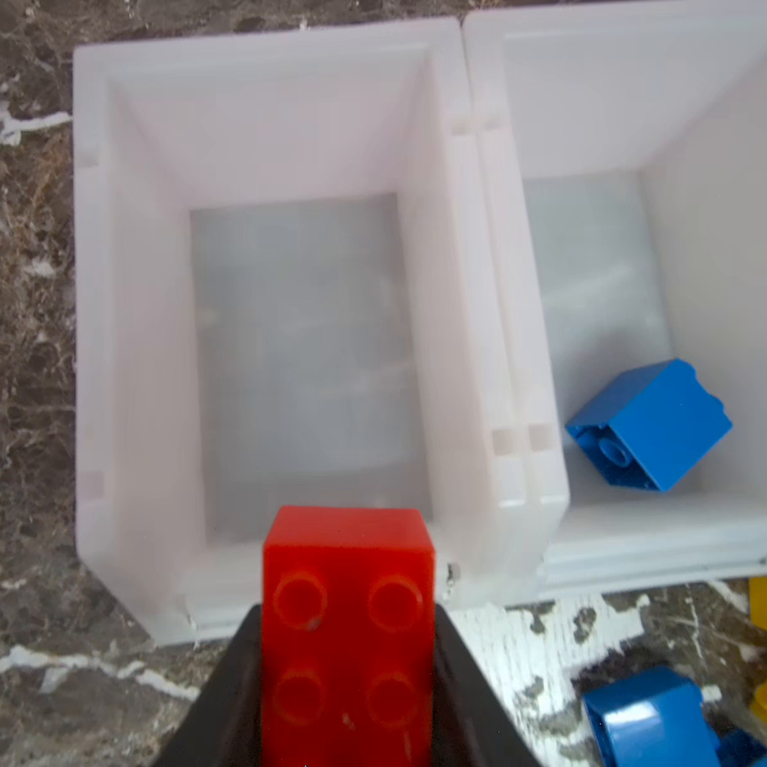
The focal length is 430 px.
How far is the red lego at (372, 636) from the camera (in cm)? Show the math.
Actual span: about 3.0 cm
Opposite edges: (262, 636), (434, 636)
Span in the image = 434 - 262 = 172 px
Depth = focal length * actual span / span in the image = 430 * 3.0 / 172 = 7.5 cm
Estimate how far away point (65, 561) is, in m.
0.187
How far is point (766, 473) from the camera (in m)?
0.162
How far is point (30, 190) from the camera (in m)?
0.209
